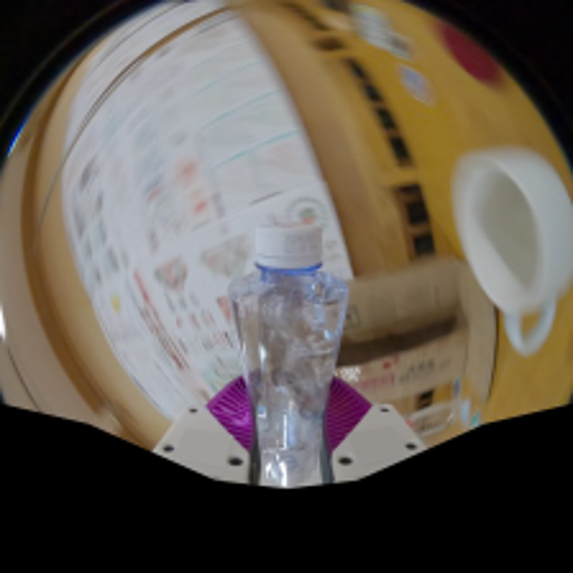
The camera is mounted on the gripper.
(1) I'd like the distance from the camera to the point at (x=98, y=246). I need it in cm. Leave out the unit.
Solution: 64.3
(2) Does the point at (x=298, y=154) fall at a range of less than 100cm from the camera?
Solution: Yes.
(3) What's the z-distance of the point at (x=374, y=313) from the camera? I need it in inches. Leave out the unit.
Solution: 13.4
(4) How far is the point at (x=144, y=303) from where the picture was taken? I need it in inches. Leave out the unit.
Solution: 26.5
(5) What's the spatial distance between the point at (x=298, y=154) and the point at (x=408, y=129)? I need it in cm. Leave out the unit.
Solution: 23.2
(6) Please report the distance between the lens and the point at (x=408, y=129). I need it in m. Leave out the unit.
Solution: 0.283
